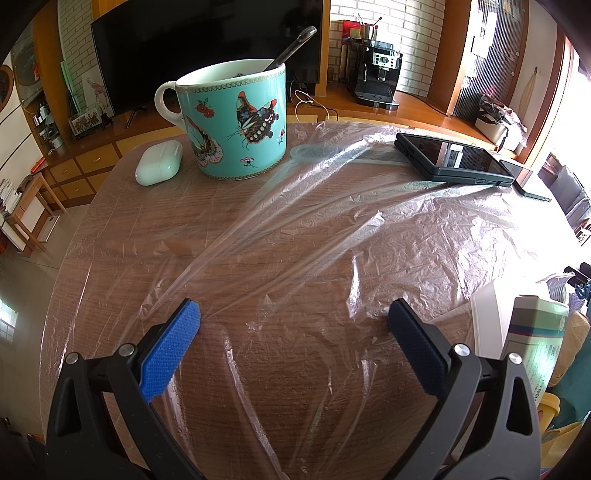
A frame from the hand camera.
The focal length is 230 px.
Distance of the spot at pixel column 103, row 209 from the lens? Tell me briefly.
15.8 centimeters, roughly.

Distance of the case near column 159, row 164 from the lens? Tell me briefly.
16.6 centimeters, roughly.

Distance of the spoon near column 292, row 48 from the lens? Tell me briefly.
10.8 centimeters, roughly.

Distance of the spot at pixel column 464, row 237 from the lens? Tell me briefly.
14.0 centimeters, roughly.

Distance of the spot at pixel column 437, row 112 from the lens? Tell me briefly.
103.7 centimeters, roughly.

Distance of the spot at pixel column 152, row 211 from the lens? Tell me briefly.
15.3 centimeters, roughly.

